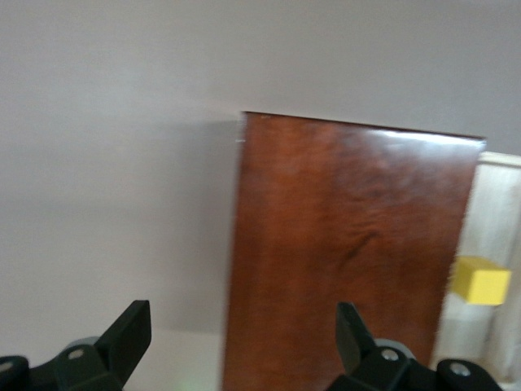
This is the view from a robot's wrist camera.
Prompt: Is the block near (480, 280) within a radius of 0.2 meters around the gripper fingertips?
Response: No.

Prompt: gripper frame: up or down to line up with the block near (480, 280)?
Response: Down.

